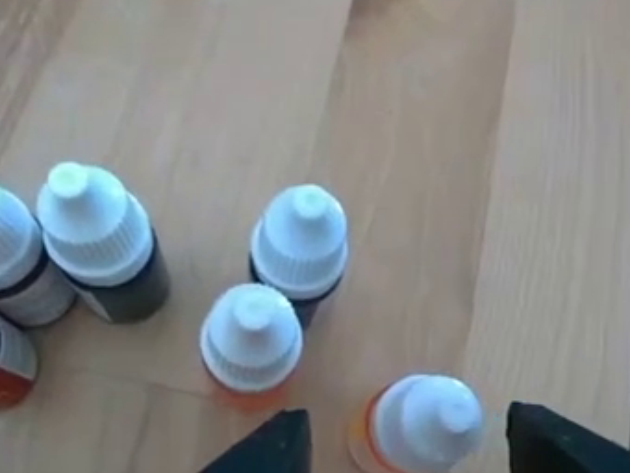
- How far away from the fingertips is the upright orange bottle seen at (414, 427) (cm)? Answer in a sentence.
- I'd put it at 1.8 cm.
